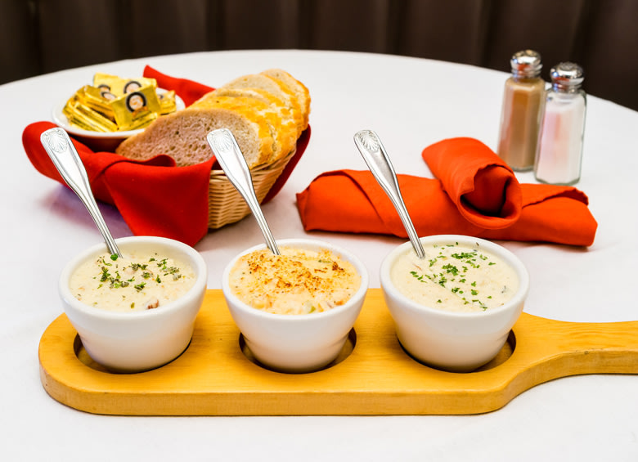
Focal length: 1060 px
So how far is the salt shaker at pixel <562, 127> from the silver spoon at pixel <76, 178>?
383 mm
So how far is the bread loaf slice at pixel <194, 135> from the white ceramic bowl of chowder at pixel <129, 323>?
235 mm
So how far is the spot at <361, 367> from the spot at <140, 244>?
160 mm
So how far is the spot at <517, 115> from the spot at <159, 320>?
394 mm
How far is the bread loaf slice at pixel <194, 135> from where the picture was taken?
804 mm
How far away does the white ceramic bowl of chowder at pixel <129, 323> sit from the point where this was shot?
606 mm
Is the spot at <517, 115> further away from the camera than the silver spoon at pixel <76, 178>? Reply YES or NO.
YES
